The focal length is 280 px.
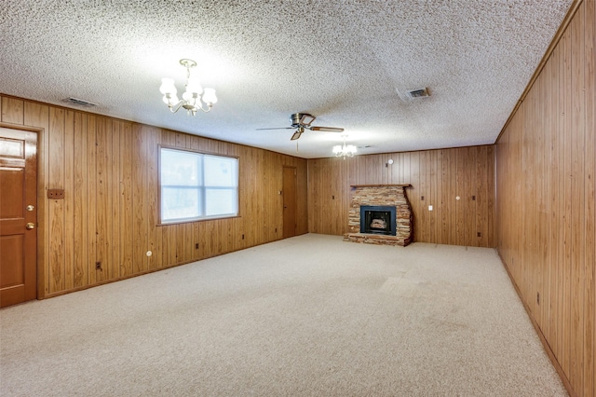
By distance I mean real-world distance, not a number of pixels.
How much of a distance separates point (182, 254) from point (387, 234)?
5033 millimetres

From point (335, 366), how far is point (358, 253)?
3.96m

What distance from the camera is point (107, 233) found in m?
4.13

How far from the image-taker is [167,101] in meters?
2.50

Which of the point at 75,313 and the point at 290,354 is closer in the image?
the point at 290,354

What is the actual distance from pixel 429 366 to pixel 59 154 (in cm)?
476

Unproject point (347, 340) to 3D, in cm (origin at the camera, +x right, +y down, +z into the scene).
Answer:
(44, 124, 246)

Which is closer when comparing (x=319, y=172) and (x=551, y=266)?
(x=551, y=266)

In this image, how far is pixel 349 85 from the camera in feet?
9.80

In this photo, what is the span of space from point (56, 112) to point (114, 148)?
780 mm

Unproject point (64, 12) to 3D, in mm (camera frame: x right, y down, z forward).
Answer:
(-1473, -1173, 1769)

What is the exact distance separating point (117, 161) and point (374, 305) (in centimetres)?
417

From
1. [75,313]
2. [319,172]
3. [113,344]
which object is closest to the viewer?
[113,344]

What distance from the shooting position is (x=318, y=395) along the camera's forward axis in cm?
181

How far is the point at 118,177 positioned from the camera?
4.28 meters

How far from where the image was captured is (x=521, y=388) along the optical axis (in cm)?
186

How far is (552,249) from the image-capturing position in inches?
88.2

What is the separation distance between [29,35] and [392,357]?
3.62m

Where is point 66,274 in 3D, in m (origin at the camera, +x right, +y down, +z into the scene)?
(-3.05, 1.00, 3.70)

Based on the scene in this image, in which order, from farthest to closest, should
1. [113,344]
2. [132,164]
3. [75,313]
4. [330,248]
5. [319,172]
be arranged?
[319,172]
[330,248]
[132,164]
[75,313]
[113,344]

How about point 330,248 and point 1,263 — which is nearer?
point 1,263

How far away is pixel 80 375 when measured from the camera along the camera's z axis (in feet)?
6.63

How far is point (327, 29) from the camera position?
1.96 metres
